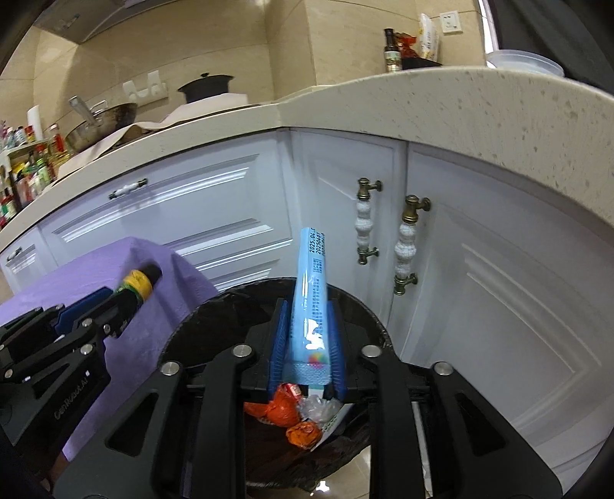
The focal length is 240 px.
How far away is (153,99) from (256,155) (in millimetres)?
708

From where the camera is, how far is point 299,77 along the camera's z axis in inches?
24.48

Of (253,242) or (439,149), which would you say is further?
(253,242)

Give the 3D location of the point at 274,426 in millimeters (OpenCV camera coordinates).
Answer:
(-48, 255, 266)

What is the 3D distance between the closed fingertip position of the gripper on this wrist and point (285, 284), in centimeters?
20.5

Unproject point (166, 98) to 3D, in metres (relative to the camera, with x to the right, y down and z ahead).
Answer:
(-0.628, -0.659, 0.753)

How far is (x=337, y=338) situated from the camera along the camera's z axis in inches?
3.46

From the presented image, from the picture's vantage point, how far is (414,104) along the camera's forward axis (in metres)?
0.140

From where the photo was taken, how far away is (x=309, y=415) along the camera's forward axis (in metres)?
0.266

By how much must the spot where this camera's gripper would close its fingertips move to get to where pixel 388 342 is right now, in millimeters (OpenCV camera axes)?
(81, 59, 88)

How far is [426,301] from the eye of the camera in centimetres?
24.4

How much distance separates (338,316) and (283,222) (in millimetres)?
564

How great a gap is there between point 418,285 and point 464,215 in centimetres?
11.0

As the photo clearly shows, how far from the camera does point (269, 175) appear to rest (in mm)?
572

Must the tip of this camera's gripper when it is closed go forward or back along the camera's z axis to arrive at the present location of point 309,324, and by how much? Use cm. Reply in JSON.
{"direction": "back", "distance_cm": 2.0}

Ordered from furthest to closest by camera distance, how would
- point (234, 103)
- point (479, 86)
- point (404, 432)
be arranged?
point (234, 103), point (479, 86), point (404, 432)

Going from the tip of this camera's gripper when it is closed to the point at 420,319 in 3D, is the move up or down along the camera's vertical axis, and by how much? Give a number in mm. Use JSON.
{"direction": "down", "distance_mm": 53}

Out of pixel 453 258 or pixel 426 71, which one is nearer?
pixel 426 71

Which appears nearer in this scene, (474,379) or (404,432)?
(404,432)

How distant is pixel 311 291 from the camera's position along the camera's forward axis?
11.9 cm

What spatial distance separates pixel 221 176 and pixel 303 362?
0.526 m

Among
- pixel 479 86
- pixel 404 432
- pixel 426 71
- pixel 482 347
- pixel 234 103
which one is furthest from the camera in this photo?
pixel 234 103

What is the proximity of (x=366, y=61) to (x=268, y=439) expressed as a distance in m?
0.914

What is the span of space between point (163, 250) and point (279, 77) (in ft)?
2.664

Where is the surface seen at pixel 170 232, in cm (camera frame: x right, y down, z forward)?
(-35.6, -4.0, 54.0)

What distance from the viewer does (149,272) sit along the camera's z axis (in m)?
0.150

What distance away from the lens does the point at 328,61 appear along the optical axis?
1.697 ft
